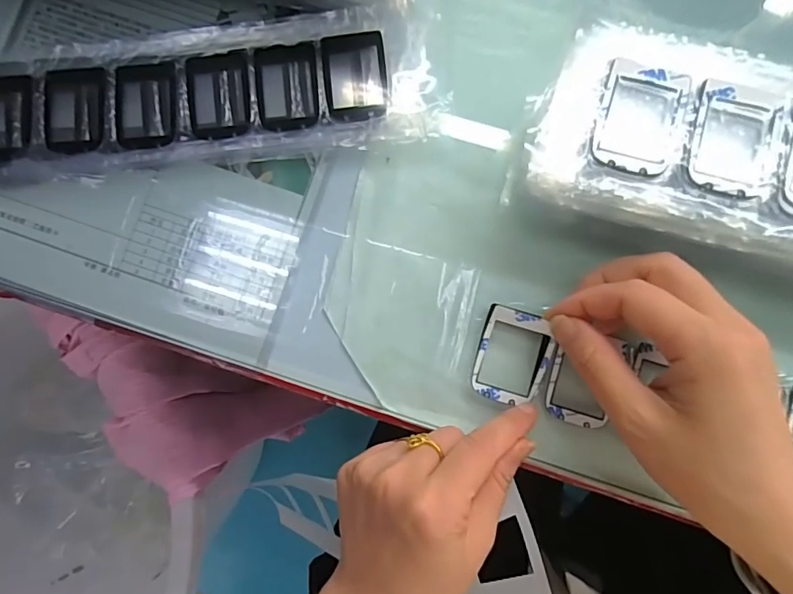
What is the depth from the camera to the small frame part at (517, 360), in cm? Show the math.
Edges: (526, 312), (499, 402)
Physical span across the view ≈ 5.1 cm
Apparent span = √((526 − 499)² + (402 − 312)²) = 94 px
Focal length ≈ 470 px
Depth = focal length × physical span / apparent span = 470 × 5.1 / 94 = 25.5 cm
